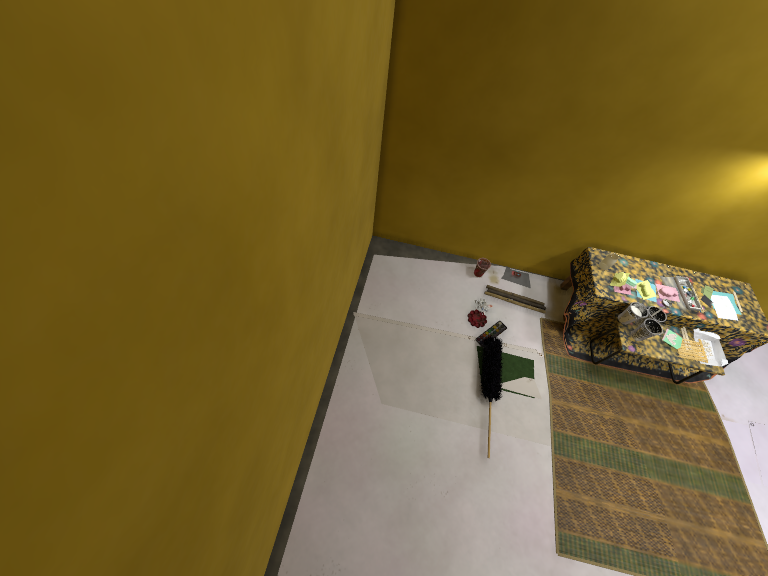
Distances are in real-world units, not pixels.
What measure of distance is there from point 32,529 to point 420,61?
5.174 ft

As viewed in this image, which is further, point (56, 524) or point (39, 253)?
point (56, 524)

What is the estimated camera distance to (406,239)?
2.197 meters

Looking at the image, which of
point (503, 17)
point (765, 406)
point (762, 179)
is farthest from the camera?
point (765, 406)

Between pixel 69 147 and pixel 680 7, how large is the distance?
1607mm

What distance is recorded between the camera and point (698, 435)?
1721 millimetres

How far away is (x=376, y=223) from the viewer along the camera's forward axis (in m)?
2.132

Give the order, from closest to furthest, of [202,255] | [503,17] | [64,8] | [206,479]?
[64,8] → [202,255] → [206,479] → [503,17]

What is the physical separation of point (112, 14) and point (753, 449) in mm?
2785

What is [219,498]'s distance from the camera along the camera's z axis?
25.20 inches

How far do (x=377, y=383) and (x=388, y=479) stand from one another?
0.435 meters

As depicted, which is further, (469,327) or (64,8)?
(469,327)

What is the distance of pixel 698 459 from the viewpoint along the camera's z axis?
1657mm

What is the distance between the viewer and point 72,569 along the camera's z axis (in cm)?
31.5

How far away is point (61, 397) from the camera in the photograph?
0.262 m

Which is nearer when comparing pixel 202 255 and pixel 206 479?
pixel 202 255

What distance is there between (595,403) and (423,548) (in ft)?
3.756

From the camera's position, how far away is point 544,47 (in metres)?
1.189

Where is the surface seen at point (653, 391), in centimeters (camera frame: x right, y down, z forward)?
(150.0, 57.6, 182.8)

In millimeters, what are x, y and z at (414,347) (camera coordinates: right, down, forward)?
(170, 332, 1833)

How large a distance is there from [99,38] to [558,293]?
232.7 centimetres

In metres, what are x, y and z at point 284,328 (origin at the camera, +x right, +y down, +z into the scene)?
(-0.241, 0.098, 0.794)

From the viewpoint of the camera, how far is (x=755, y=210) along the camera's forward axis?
4.980ft
